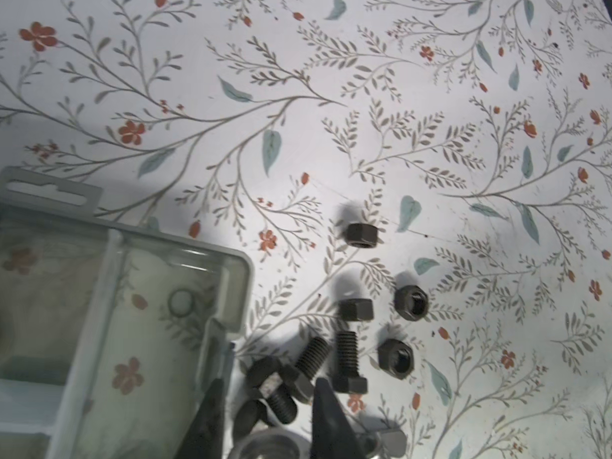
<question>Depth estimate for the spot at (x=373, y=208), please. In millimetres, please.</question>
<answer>261 mm or so.</answer>
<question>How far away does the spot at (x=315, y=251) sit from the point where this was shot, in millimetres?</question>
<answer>Somewhere near 237 mm.</answer>
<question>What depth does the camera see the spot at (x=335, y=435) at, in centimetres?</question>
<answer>Somewhere near 7.6 cm.</answer>
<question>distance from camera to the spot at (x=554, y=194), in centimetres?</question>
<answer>Around 34.7 cm.</answer>
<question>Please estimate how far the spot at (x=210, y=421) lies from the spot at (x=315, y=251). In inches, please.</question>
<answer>It's about 6.5 in.</answer>
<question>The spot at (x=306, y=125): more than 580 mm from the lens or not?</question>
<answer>No.</answer>
